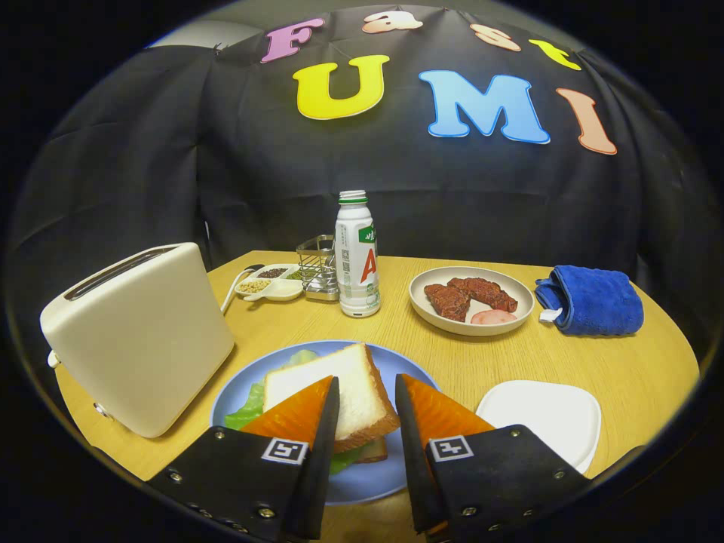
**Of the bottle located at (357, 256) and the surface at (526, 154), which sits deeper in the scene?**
the surface at (526, 154)

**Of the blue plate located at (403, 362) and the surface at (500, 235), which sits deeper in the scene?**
the surface at (500, 235)

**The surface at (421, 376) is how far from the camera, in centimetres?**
21.3 centimetres

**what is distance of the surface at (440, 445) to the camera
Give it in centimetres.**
5.9 centimetres

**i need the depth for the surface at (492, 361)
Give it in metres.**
0.249 metres

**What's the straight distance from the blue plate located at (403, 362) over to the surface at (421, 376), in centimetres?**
3.0 centimetres

